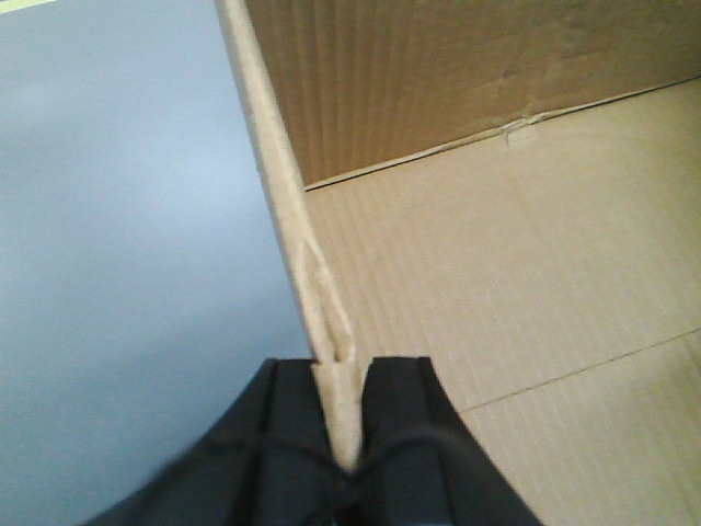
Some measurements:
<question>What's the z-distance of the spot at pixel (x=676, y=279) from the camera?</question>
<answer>30.1 centimeters.</answer>
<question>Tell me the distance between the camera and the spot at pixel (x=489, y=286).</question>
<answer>29.6 centimeters.</answer>
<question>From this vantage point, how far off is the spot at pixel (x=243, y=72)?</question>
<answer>11.3 centimeters.</answer>
